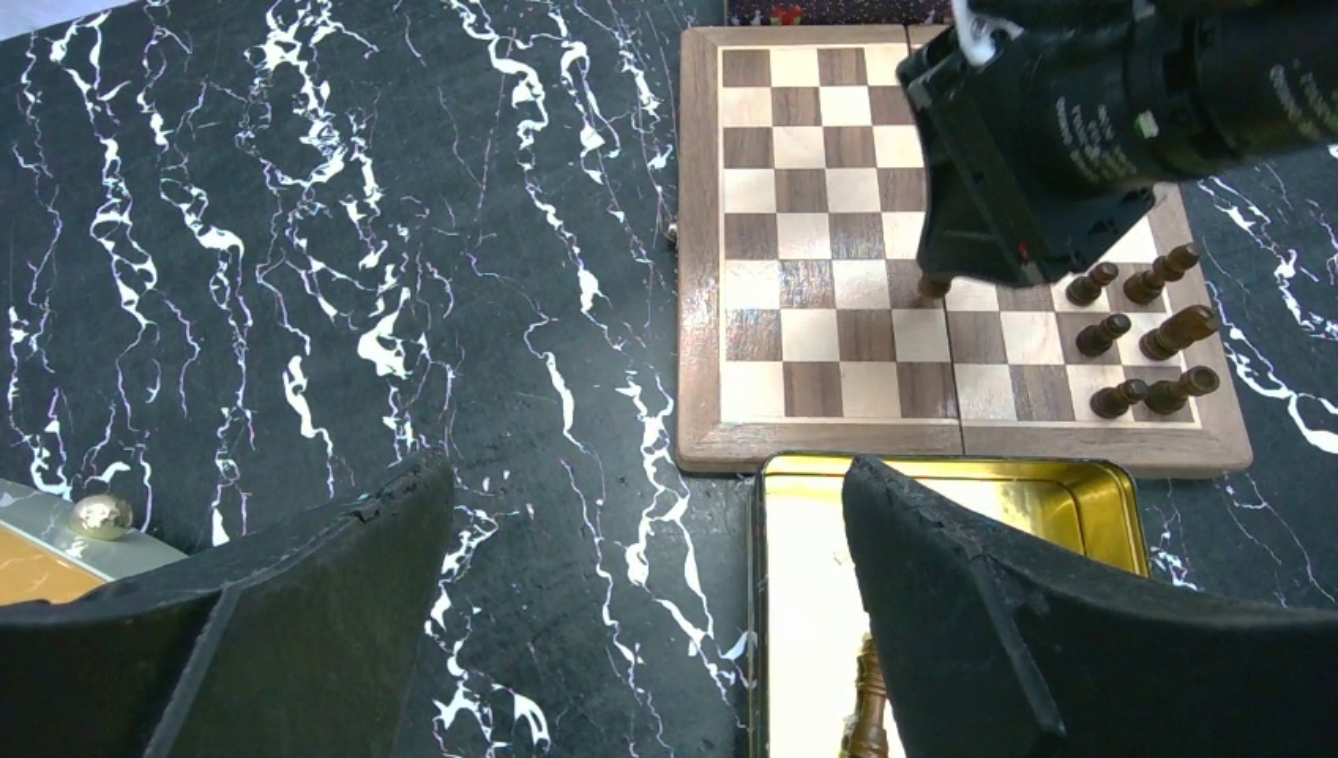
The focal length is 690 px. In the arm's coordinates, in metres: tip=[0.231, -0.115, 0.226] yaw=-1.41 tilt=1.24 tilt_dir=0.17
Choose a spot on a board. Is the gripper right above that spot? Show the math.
Board: at (833, 363)
Where the gripper would land: (660, 568)
Error right in the picture ≈ 0.090 m
Error up in the picture ≈ 0.101 m
Picture right, in the arm's axes = (cos(yaw), sin(yaw)) = (cos(-1.41), sin(-1.41)) = (0.160, -0.987)
Picture up, in the arm's axes = (-sin(yaw), cos(yaw)) = (0.987, 0.160)
Move = error right × picture right + error up × picture up = 0.090 × (0.160, -0.987) + 0.101 × (0.987, 0.160) = (0.114, -0.073) m
New position = tip + move = (0.231, -0.115) + (0.114, -0.073) = (0.345, -0.188) m
Length of the move = √(0.114² + (-0.073)²) = 0.135 m
Lined up (within 0.02 m)? 0.135 ≥ 0.02, so no
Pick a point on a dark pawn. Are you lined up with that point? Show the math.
Dark pawn: at (1094, 340)
Where the gripper would land: (660, 568)
Error right in the picture ≈ 0.222 m
Error up in the picture ≈ 0.109 m
Picture right, in the arm's axes = (cos(yaw), sin(yaw)) = (cos(-1.41), sin(-1.41)) = (0.160, -0.987)
Picture up, in the arm's axes = (-sin(yaw), cos(yaw)) = (0.987, 0.160)
Move = error right × picture right + error up × picture up = 0.222 × (0.160, -0.987) + 0.109 × (0.987, 0.160) = (0.143, -0.202) m
New position = tip + move = (0.231, -0.115) + (0.143, -0.202) = (0.374, -0.317) m
Length of the move = √(0.143² + (-0.202)²) = 0.247 m
Lined up (within 0.02 m)? 0.247 ≥ 0.02, so no
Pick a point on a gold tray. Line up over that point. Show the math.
Gold tray: at (1065, 501)
Where the gripper would land: (660, 568)
Error right in the picture ≈ 0.206 m
Error up in the picture ≈ 0.031 m
Picture right, in the arm's axes = (cos(yaw), sin(yaw)) = (cos(-1.41), sin(-1.41)) = (0.160, -0.987)
Picture up, in the arm's axes = (-sin(yaw), cos(yaw)) = (0.987, 0.160)
Move = error right × picture right + error up × picture up = 0.206 × (0.160, -0.987) + 0.031 × (0.987, 0.160) = (0.064, -0.198) m
New position = tip + move = (0.231, -0.115) + (0.064, -0.198) = (0.295, -0.313) m
Length of the move = √(0.064² + (-0.198)²) = 0.208 m
Lined up already (within 0.02 m)? 0.208 ≥ 0.02, so no
